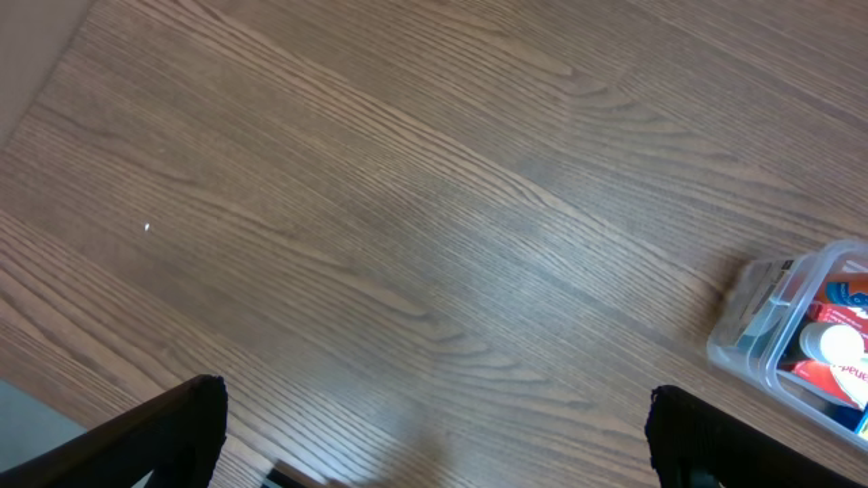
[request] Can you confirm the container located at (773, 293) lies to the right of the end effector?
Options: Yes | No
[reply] Yes
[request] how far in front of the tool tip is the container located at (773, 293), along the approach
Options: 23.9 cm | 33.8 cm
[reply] 23.9 cm
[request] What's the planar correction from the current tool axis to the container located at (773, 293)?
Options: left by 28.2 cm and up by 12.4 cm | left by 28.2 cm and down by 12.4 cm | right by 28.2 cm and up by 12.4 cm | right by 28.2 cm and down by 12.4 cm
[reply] right by 28.2 cm and down by 12.4 cm
